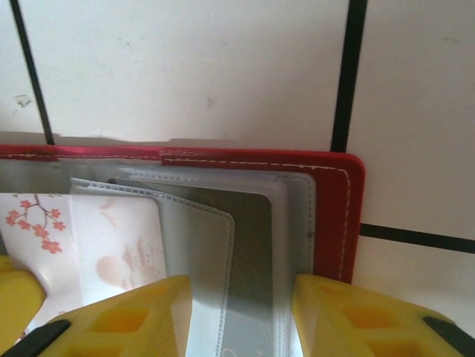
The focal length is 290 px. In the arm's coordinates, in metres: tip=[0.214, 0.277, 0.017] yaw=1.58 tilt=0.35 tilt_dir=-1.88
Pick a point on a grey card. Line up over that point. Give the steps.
Grey card: pixel (252, 246)
Where the gripper would land: (243, 290)
Error right in the image ≈ 0.004 m
Error up in the image ≈ 0.020 m
Image right, in the arm's axes = (cos(yaw), sin(yaw)) = (cos(1.58), sin(1.58)) = (-0.009, 1.000)
Image up, in the arm's axes = (-sin(yaw), cos(yaw)) = (-1.000, -0.009)
Move = error right × image right + error up × image up = 0.004 × (-0.009, 1.000) + 0.020 × (-1.000, -0.009) = (-0.020, 0.004) m
New position = tip + move = (0.214, 0.277) + (-0.020, 0.004) = (0.194, 0.281) m
Length of the move = √((-0.020)² + 0.004²) = 0.02040 m
Lined up before the move (within 0.02 m)? 0.02040 ≥ 0.02, so no
